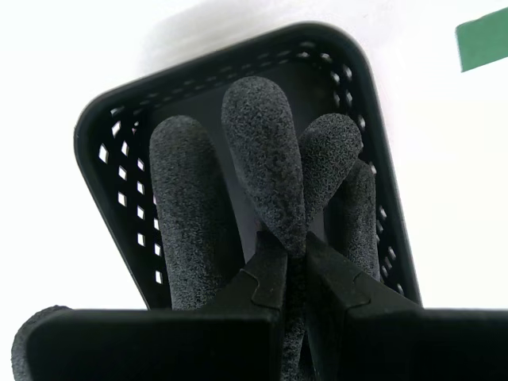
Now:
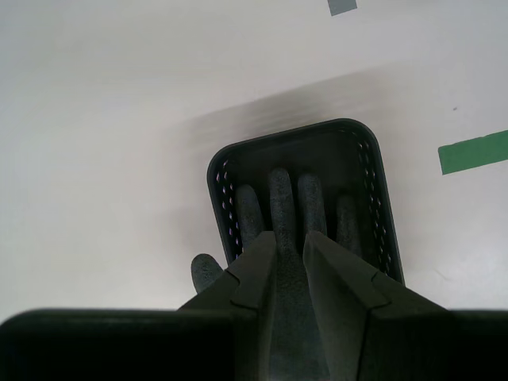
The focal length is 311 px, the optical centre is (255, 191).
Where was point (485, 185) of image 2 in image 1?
out of view
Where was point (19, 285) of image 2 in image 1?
out of view
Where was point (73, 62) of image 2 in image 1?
out of view
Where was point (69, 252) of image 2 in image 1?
out of view
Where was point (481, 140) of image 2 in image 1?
out of view
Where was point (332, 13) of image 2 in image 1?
out of view
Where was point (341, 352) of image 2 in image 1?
on the gripper
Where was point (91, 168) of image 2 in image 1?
out of view
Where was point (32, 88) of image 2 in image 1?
out of view
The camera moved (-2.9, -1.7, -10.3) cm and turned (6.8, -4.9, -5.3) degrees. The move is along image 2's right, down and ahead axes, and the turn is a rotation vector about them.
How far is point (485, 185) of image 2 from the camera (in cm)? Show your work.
Same point in image 1: out of view, so can't triangulate
Depth ≈ 26.4 cm
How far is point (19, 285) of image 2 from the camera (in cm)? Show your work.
Same point in image 1: out of view, so can't triangulate
Depth ≈ 35.6 cm
